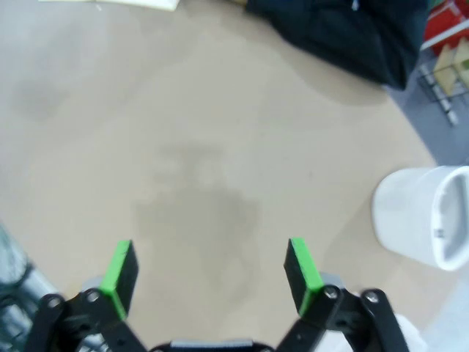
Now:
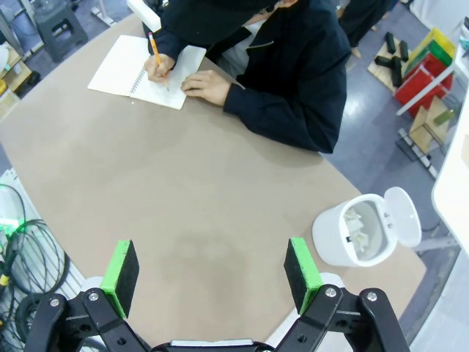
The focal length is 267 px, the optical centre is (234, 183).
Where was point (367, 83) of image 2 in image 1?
hidden
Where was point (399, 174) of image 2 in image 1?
[421, 114]
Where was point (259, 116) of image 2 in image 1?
[308, 22]
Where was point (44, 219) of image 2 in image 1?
out of view
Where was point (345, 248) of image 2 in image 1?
[435, 247]
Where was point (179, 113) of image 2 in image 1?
[174, 16]
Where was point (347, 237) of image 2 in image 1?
[440, 231]
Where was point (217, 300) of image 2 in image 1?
[239, 306]
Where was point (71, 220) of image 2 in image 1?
[19, 197]
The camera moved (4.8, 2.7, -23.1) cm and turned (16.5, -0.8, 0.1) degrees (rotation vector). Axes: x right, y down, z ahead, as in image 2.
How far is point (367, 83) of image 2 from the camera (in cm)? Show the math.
In image 1: hidden, so can't triangulate
Depth by eye ≈ 187.6 cm
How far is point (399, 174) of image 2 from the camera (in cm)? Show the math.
In image 1: (421, 114)
Lens distortion: too large to triangulate
Depth by eye ≈ 169.5 cm
